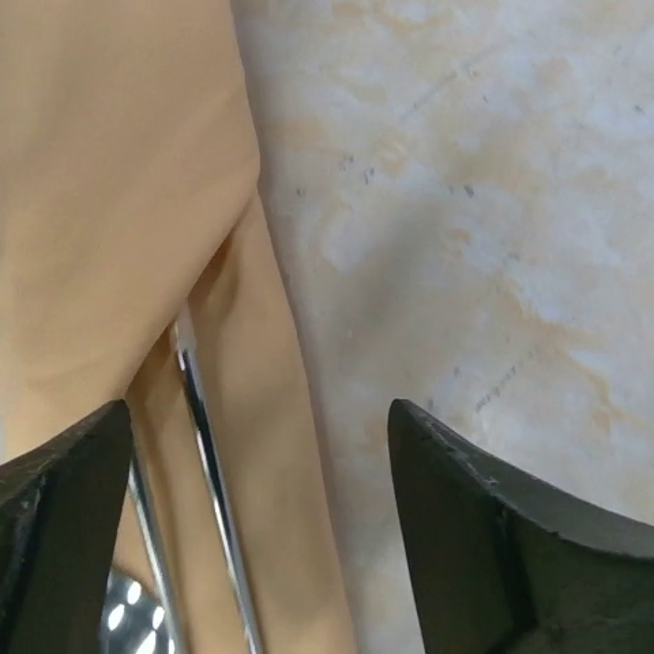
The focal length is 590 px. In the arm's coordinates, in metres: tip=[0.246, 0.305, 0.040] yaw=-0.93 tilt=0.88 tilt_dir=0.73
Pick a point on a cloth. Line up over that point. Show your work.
Cloth: pixel (96, 94)
Spot straight below the gripper: (264, 407)
Gap right in the image ≈ -0.041 m
Gap up in the image ≈ 0.079 m
Image right, in the arm's axes = (cos(yaw), sin(yaw)) = (cos(-0.93), sin(-0.93)) = (0.598, -0.802)
Image up, in the arm's axes = (-sin(yaw), cos(yaw)) = (0.802, 0.598)
Move = gap right × image right + gap up × image up = -0.041 × (0.598, -0.802) + 0.079 × (0.802, 0.598) = (0.039, 0.080) m
Target = tip + move = (0.246, 0.305) + (0.039, 0.080) = (0.285, 0.385) m
Length of the move = √(0.039² + 0.080²) = 0.089 m
Lined up before moving (within 0.02 m)? 0.089 ≥ 0.02, so no
